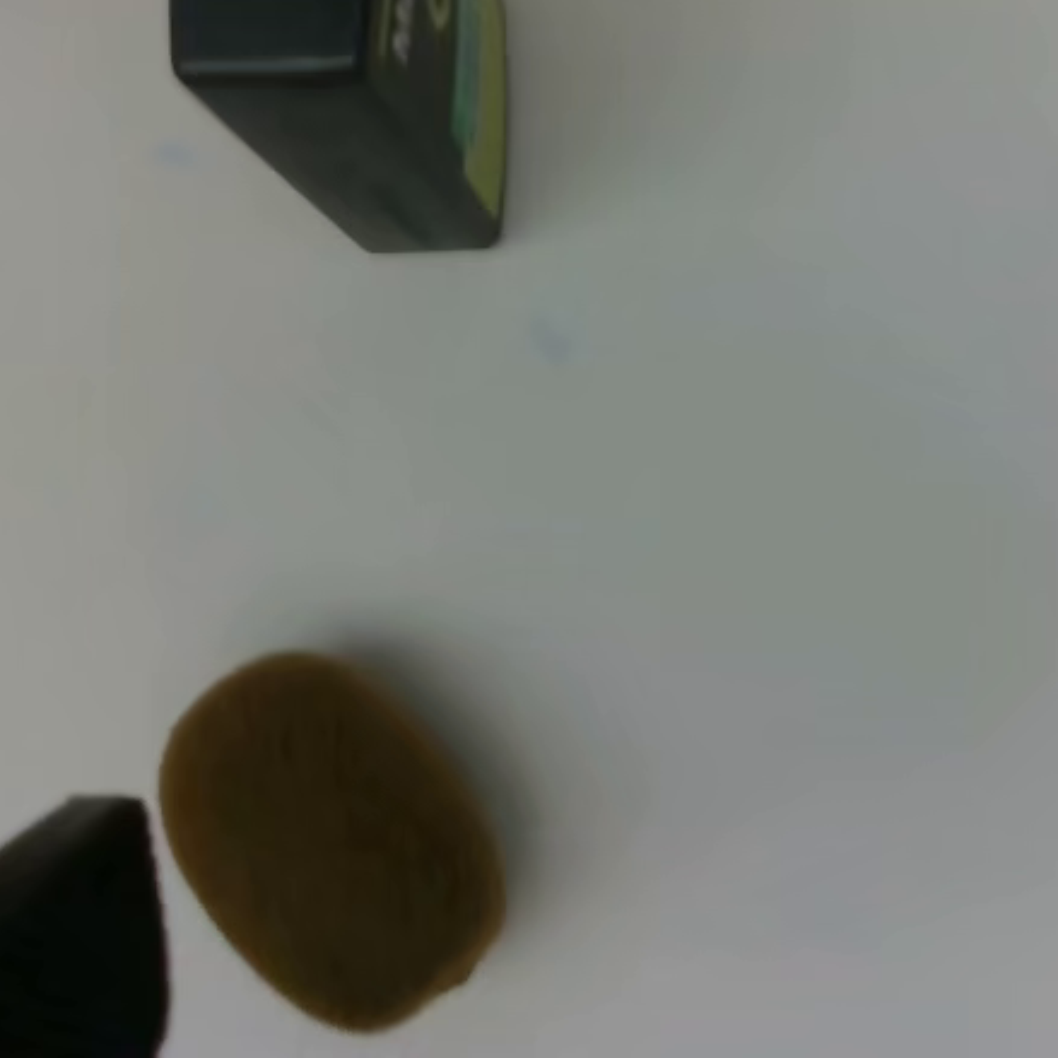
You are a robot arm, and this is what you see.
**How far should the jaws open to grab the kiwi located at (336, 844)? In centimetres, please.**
6 centimetres wide.

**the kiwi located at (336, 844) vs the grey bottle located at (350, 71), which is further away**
the kiwi

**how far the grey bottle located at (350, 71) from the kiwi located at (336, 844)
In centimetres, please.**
15 centimetres

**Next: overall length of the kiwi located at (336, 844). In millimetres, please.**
I'd guess 80 millimetres.

